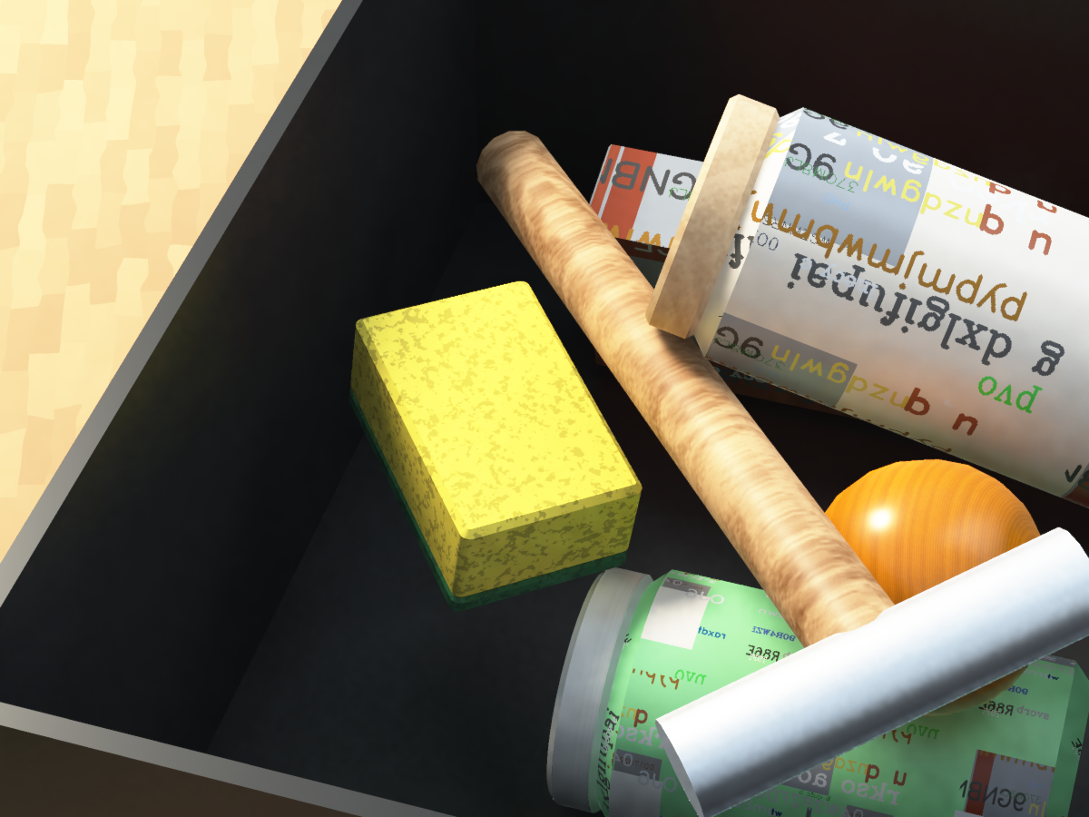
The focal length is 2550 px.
Measured in 3D, the distance from the spot at pixel (x=38, y=106) to the hammer at (x=780, y=536) is 47.7 cm.
Of the sponge at (x=492, y=445) and the spot at pixel (x=1071, y=204), the camera is farther from the spot at pixel (x=1071, y=204).
A string stretched from the sponge at (x=492, y=445) to the jar at (x=888, y=291) would measure 12.3 cm.
Looking through the camera, the spot at pixel (x=777, y=489) is about 66.5 cm away.
Comparing the jar at (x=888, y=291) and the spot at pixel (x=38, y=106), the smaller distance from the camera belongs to the jar at (x=888, y=291).
When the spot at pixel (x=578, y=141) and the hammer at (x=780, y=536) are compared by camera distance, the farther is the spot at pixel (x=578, y=141).
From the spot at pixel (x=806, y=637) to the spot at pixel (x=583, y=806) it is 13.6 cm.
Of the pair the spot at pixel (x=583, y=806) and the spot at pixel (x=82, y=793), the one farther out is the spot at pixel (x=583, y=806).
